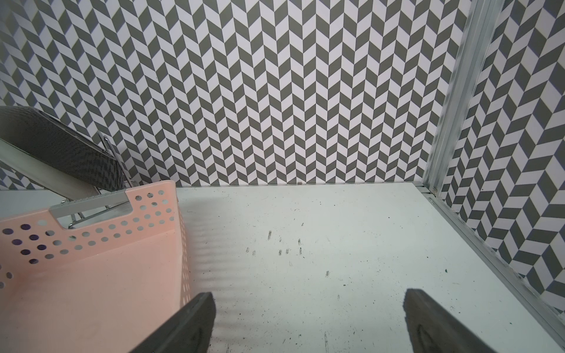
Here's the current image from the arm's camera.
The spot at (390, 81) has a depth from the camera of 38 cm.
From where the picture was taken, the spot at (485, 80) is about 35 cm away.
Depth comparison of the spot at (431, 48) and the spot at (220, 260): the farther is the spot at (431, 48).
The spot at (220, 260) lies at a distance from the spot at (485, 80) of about 53 cm.
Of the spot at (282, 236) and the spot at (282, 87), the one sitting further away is the spot at (282, 87).
